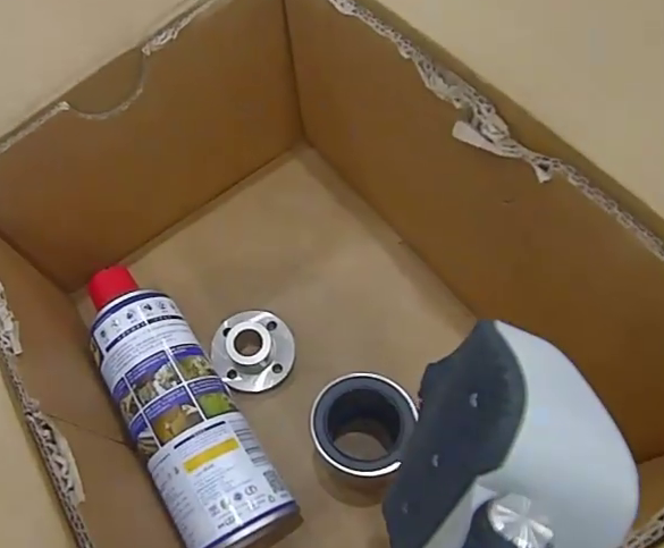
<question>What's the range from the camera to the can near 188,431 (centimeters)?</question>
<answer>Along the camera's viewing axis, the can near 188,431 is 27.9 centimeters out.</answer>
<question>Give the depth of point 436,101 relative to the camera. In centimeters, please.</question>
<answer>The distance from the camera to point 436,101 is 26.7 centimeters.</answer>
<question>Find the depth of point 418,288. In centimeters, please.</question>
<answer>Measured from the camera, point 418,288 is 38.1 centimeters away.</answer>
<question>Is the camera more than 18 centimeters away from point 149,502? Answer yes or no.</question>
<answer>yes</answer>
